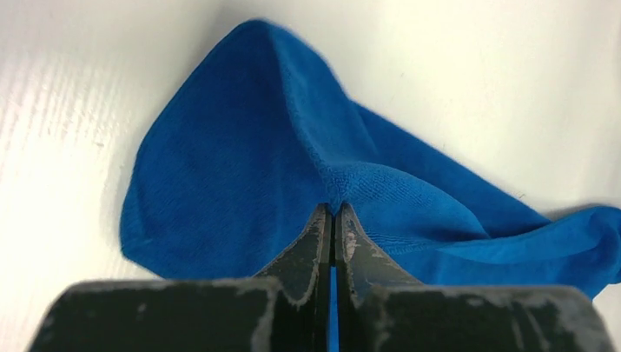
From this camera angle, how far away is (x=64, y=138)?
195 mm

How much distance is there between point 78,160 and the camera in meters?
0.199

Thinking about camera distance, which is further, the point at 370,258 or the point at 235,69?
the point at 235,69

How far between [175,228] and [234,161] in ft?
0.165

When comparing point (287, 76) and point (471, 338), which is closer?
point (471, 338)

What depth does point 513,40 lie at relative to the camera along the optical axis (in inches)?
12.15

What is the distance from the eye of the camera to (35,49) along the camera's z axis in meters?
0.183

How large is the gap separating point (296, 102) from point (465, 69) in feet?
0.524

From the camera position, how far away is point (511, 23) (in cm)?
30.4

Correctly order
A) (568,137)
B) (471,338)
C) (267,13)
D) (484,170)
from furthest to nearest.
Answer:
(568,137), (484,170), (267,13), (471,338)

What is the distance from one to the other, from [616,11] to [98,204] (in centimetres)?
49.7

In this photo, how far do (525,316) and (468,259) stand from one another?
1.008 feet

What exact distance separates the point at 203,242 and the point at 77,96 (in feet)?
0.332

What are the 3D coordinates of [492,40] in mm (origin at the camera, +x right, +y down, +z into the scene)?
(152, -113, 298)

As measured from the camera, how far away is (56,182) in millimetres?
198

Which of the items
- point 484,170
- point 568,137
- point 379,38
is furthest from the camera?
point 568,137

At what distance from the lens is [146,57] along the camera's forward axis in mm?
202

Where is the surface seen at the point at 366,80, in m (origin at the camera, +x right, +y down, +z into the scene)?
(0.040, -0.067, 0.257)

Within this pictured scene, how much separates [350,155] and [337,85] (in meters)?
0.045

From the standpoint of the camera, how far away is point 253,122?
0.222m

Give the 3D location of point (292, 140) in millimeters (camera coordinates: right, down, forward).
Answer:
(-11, -22, 229)

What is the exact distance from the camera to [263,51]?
213 mm

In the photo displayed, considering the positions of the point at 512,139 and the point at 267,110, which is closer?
the point at 267,110
